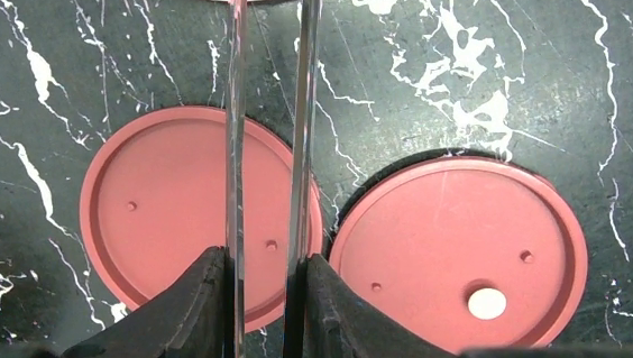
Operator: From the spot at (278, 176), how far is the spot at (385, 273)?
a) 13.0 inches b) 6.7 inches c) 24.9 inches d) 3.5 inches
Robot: d
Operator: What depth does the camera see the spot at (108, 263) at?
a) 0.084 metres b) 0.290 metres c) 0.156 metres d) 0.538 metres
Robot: b
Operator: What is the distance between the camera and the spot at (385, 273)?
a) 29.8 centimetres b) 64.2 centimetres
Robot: a
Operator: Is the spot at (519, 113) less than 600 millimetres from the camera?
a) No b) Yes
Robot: b
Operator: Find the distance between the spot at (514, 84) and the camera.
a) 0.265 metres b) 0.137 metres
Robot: a
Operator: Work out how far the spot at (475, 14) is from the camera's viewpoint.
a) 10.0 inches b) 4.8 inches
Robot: a
